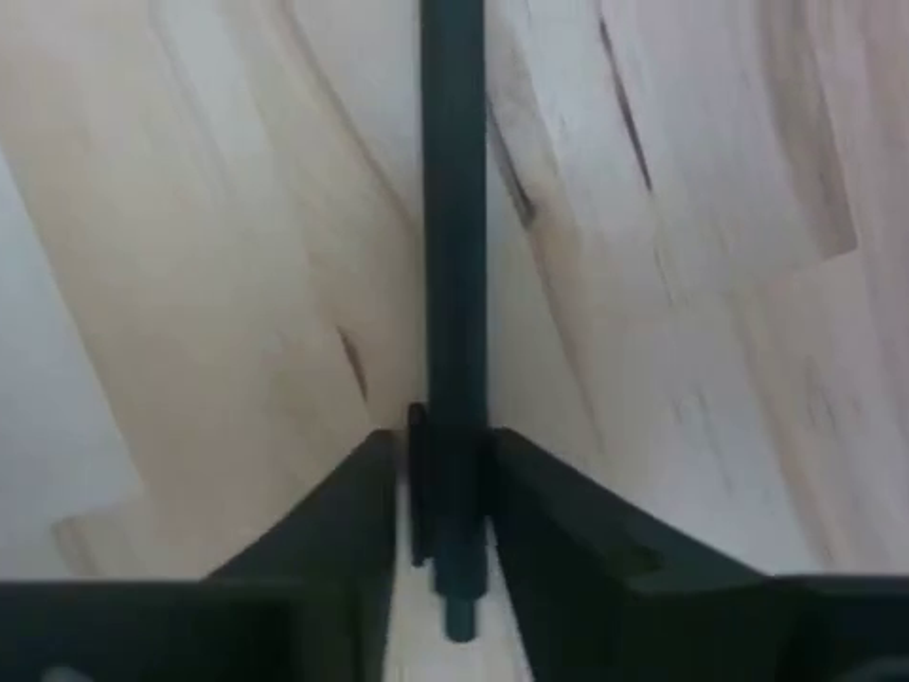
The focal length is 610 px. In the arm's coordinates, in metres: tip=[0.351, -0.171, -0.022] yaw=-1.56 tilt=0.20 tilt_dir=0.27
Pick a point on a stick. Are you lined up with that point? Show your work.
Stick: at (451, 410)
Going straight down, the gripper lands at: (442, 448)
Gap right in the image: about 0.001 m
Gap up in the image: about 0.012 m
Image right, in the arm's axes = (cos(yaw), sin(yaw)) = (cos(-1.56), sin(-1.56)) = (0.011, -1.000)
Image up, in the arm's axes = (-sin(yaw), cos(yaw)) = (1.000, 0.011)
Move = gap right * image right + gap up * image up = 0.001 * (0.011, -1.000) + 0.012 * (1.000, 0.011) = (0.012, -0.001) m
Target = tip + move = (0.351, -0.171) + (0.012, -0.001) = (0.363, -0.172) m
Length of the move = sqrt(0.012^2 + (-0.001)^2) = 0.012 m
Lined up (within 0.02 m)? 0.012 < 0.02, so yes
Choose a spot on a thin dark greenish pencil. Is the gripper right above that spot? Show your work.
Thin dark greenish pencil: at (451, 226)
Going straight down, the gripper lands at: (442, 448)
Gap right in the image: about 0.000 m
Gap up in the image: about 0.038 m
Image right, in the arm's axes = (cos(yaw), sin(yaw)) = (cos(-1.56), sin(-1.56)) = (0.011, -1.000)
Image up, in the arm's axes = (-sin(yaw), cos(yaw)) = (1.000, 0.011)
Move = gap right * image right + gap up * image up = 0.000 * (0.011, -1.000) + 0.038 * (1.000, 0.011) = (0.038, 0.000) m
Target = tip + move = (0.351, -0.171) + (0.038, 0.000) = (0.389, -0.171) m
Length of the move = sqrt(0.038^2 + 0.000^2) = 0.038 m
Lined up (within 0.02 m)? 0.038 >= 0.02, so no
